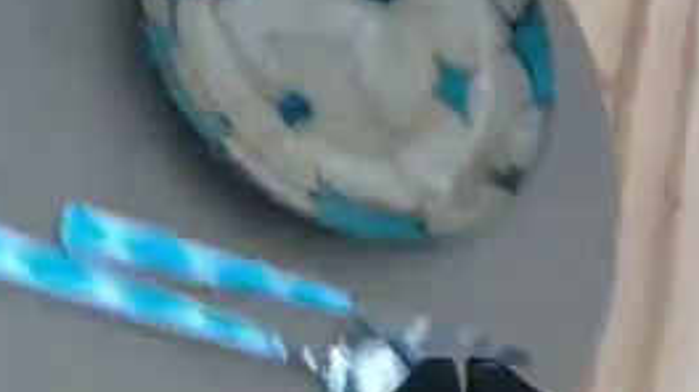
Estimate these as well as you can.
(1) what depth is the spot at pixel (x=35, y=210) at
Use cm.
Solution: 31.4 cm
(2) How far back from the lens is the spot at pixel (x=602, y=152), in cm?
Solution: 47.2 cm
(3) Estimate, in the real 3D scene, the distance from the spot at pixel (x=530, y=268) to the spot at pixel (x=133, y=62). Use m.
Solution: 0.210 m
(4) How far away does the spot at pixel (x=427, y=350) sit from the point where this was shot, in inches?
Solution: 15.0 in
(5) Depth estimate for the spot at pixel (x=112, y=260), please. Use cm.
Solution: 32.1 cm
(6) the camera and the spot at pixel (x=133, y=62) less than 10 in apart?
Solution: no
